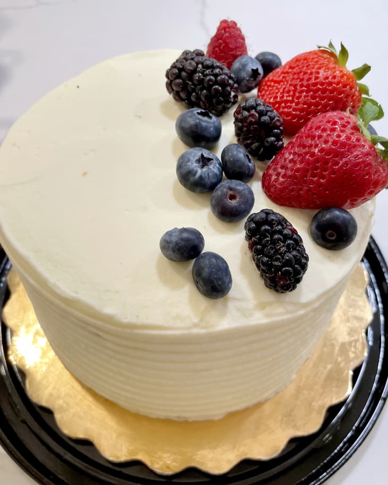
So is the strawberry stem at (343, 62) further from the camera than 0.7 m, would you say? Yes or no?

no

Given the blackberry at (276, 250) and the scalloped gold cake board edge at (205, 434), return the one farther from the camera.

scalloped gold cake board edge

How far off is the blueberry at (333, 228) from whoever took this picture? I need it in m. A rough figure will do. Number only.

0.26

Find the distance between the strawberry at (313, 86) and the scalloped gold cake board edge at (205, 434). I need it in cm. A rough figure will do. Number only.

15

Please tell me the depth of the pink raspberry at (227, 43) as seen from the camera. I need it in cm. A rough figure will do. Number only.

31

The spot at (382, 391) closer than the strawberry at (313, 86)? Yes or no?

no

